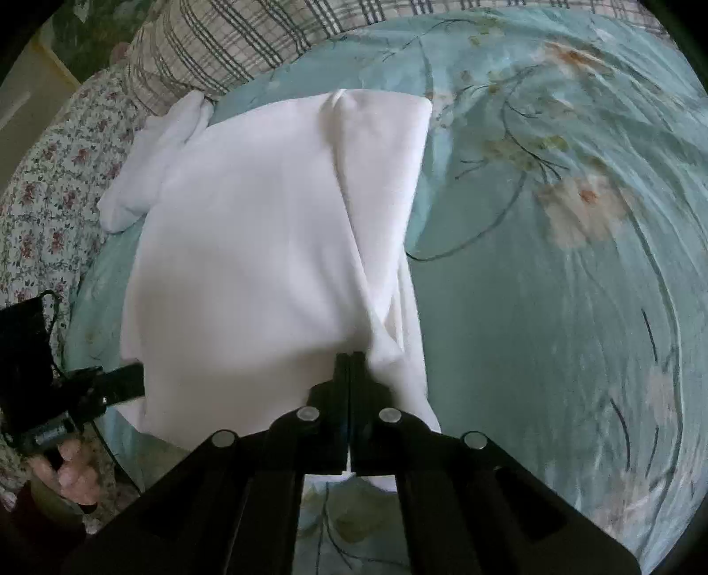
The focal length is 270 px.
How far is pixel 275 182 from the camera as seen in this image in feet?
0.529

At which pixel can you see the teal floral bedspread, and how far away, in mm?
(553,309), 88 mm

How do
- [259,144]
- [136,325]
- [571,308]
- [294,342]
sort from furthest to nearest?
[259,144]
[136,325]
[294,342]
[571,308]

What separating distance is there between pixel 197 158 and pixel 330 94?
0.134 metres

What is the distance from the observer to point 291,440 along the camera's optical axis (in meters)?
0.067

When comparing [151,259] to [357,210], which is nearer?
[357,210]

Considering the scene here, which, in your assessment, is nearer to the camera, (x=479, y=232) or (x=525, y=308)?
(x=525, y=308)

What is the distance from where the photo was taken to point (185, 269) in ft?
0.500

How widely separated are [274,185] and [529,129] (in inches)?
7.45

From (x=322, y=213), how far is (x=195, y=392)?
0.122 meters

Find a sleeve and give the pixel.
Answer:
(150,164)

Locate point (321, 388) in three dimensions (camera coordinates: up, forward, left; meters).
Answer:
(-0.036, 0.094, 0.011)

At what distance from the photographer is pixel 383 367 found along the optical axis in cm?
10.4

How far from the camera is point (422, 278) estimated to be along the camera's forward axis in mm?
139

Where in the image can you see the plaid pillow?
(230, 40)

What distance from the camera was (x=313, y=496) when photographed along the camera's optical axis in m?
0.106

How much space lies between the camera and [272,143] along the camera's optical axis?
0.182 meters

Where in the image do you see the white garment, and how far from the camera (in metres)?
[265,247], 0.142 metres

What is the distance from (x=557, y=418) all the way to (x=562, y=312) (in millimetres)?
43

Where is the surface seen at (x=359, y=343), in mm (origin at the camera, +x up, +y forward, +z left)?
(-23, 115, -4)

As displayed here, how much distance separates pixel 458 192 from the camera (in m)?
0.155
